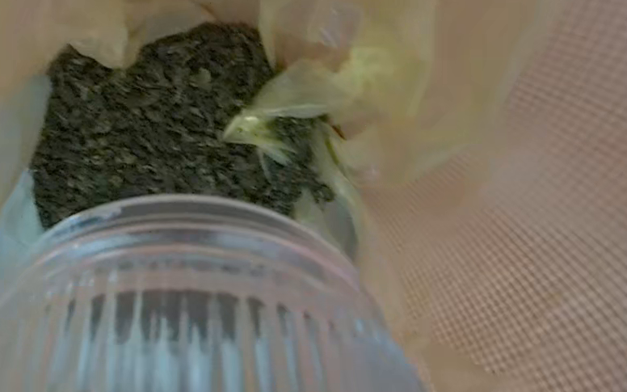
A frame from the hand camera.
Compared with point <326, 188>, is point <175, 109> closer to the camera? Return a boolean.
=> True
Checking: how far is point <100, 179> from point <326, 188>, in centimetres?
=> About 12.6 centimeters.
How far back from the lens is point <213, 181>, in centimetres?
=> About 28.0 centimeters.
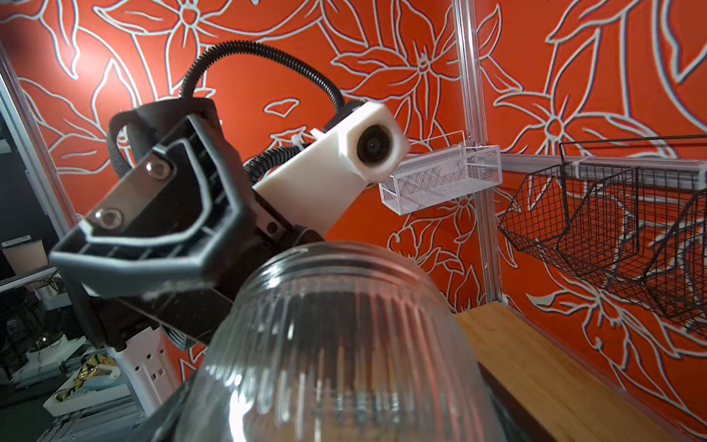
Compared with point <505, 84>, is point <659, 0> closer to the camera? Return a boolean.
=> True
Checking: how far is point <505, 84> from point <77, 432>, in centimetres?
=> About 134.7 centimeters.
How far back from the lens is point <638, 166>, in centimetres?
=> About 42.2 centimeters.
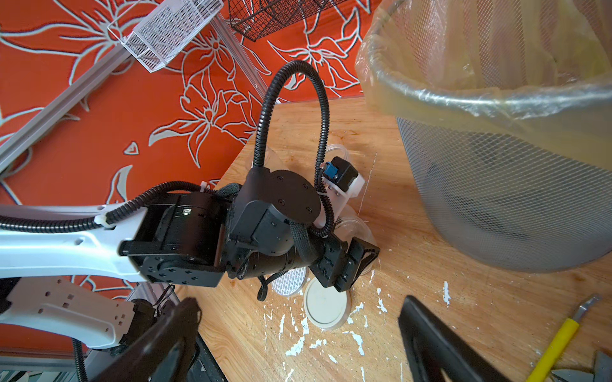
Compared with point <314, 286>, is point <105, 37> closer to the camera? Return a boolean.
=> False
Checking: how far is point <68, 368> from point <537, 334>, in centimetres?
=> About 109.6 centimeters.
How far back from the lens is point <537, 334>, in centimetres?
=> About 24.3 centimeters.
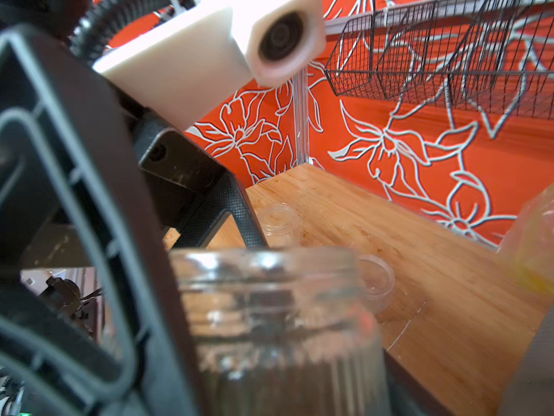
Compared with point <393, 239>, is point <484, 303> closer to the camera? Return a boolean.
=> True
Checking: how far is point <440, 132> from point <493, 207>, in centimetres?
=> About 16.7 centimeters.
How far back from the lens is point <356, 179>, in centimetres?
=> About 79.7 centimeters.
